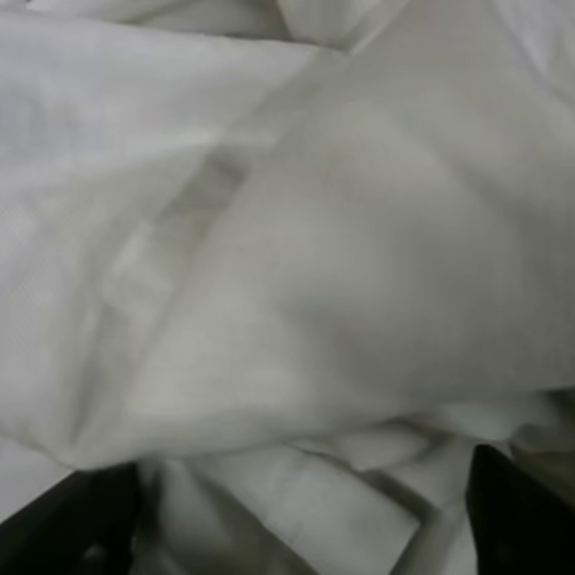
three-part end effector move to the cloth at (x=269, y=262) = 0 centimetres left, 4 centimetres up, 0 centimetres back.
